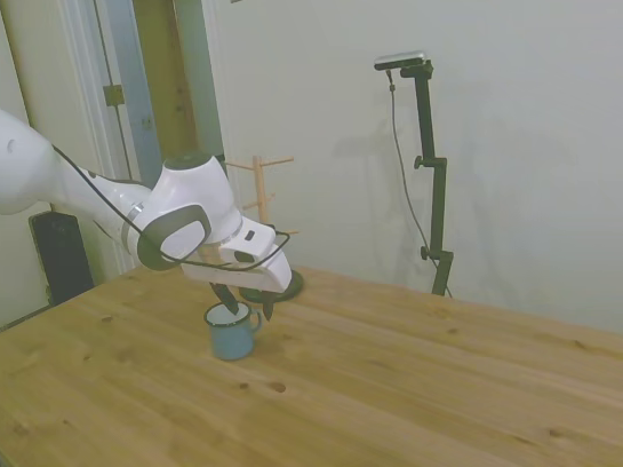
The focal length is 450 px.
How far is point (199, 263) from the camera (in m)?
0.770
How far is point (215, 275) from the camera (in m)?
0.767
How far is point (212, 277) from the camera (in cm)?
77.5
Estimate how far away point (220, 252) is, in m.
0.683
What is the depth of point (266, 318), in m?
0.800
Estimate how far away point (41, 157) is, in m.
0.481
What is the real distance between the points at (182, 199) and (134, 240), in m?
0.084
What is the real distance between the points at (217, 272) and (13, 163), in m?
0.393
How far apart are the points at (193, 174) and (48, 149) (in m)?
0.188
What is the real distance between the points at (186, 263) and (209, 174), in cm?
21.9
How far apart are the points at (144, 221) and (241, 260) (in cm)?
16.7
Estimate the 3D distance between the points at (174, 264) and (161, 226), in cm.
6.3
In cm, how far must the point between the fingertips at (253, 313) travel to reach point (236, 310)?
3.2
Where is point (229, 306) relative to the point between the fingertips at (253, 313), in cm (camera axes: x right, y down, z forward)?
-4.4, -1.4, -0.4
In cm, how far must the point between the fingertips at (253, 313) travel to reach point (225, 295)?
6.5
